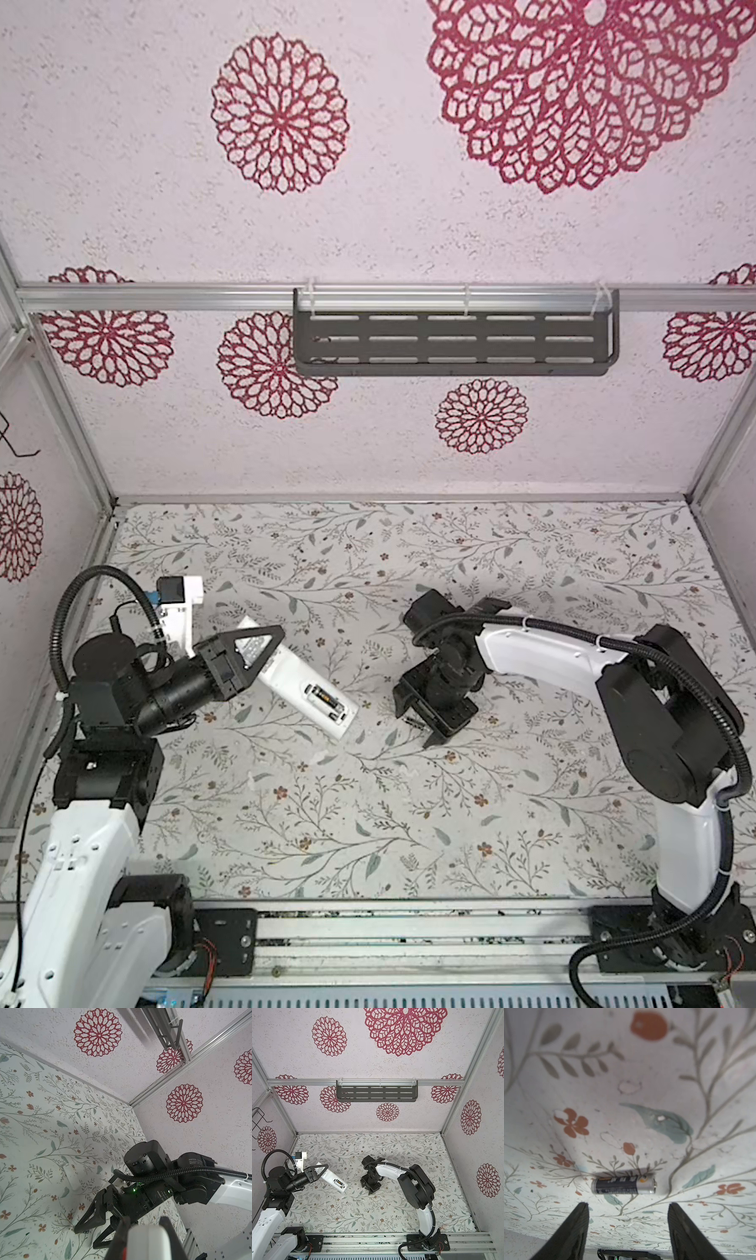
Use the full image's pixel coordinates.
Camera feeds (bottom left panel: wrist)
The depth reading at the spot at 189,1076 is 85.0 cm.
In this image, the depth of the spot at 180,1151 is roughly 84.8 cm.
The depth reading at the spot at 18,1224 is 28.8 cm.
